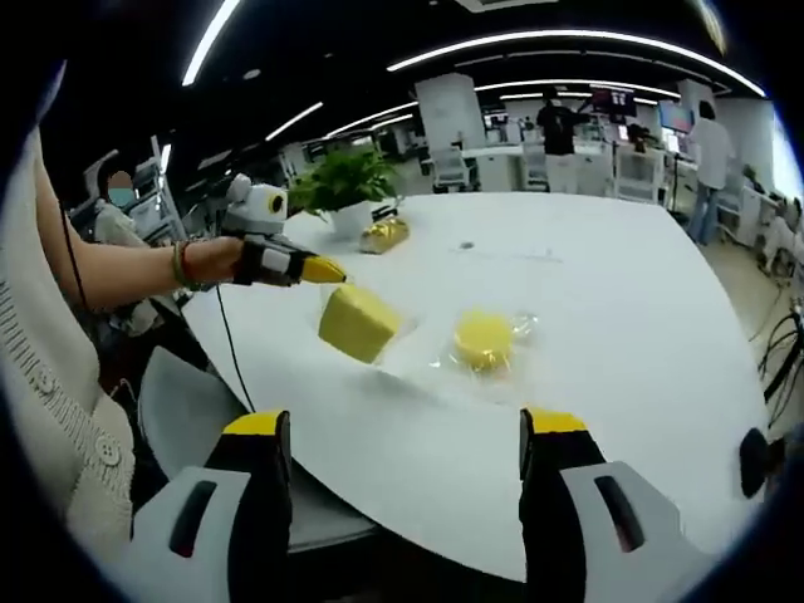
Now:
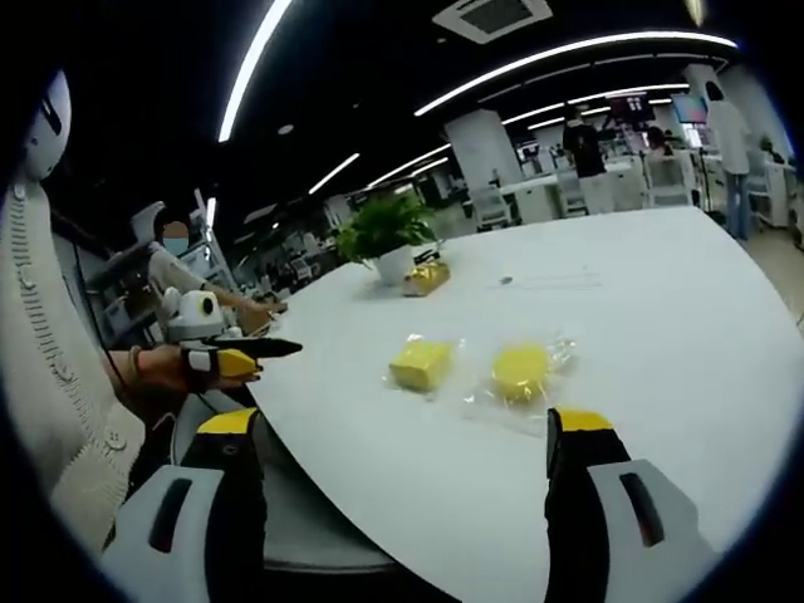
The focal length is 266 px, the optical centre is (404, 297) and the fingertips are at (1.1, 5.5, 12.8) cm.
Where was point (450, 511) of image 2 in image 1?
[426, 476]
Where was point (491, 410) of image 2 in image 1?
[457, 376]
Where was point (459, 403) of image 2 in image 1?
[424, 368]
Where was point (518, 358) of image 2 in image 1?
[482, 328]
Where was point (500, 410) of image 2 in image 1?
[466, 377]
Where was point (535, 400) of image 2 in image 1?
[499, 369]
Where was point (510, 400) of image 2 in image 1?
[475, 367]
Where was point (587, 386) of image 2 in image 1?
[549, 360]
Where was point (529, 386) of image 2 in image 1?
[493, 354]
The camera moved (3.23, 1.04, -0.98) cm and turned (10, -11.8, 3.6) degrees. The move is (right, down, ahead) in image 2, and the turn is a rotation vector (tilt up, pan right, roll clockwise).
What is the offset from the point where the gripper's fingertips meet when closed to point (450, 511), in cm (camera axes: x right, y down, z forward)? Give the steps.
In image 1: (426, 476)
Lens distortion: too large to triangulate
Estimated depth ≈ 19.5 cm
Right of the camera ≈ 4.5 cm
Down from the camera ≈ 21.1 cm
Offset = (right, down, depth) - fingertips = (4.5, 21.1, 19.5) - (1.1, 5.5, 12.8) = (3.4, 15.6, 6.7) cm
Between the fingers? no
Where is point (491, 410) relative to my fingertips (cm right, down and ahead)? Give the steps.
In image 1: (457, 376)
Lens distortion: too large to triangulate
Estimated depth ≈ 30.4 cm
Right of the camera ≈ 11.2 cm
Down from the camera ≈ 14.4 cm
Offset = (right, down, depth) - fingertips = (11.2, 14.4, 30.4) - (1.1, 5.5, 12.8) = (10.1, 8.9, 17.6) cm
Between the fingers? no
